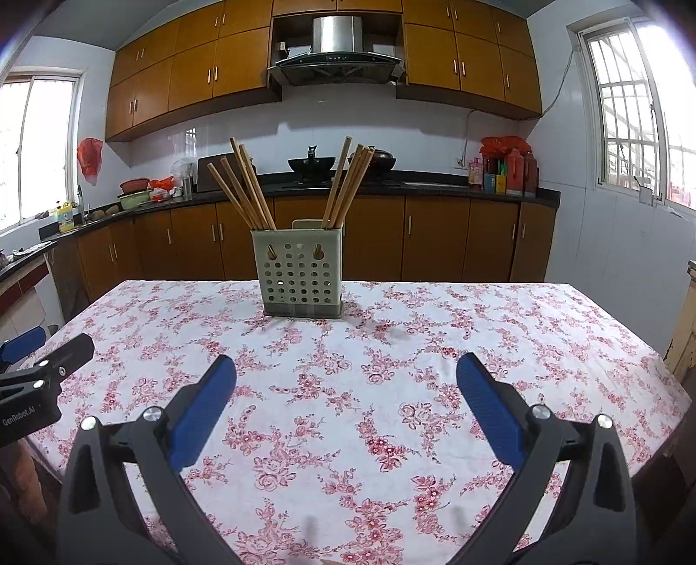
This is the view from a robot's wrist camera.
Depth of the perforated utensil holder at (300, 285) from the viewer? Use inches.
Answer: approx. 16.0 inches
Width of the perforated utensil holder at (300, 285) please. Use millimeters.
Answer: approx. 130 millimeters
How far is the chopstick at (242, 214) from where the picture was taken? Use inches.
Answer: approx. 13.9 inches
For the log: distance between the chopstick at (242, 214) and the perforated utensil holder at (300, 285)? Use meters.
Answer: approx. 0.138 meters
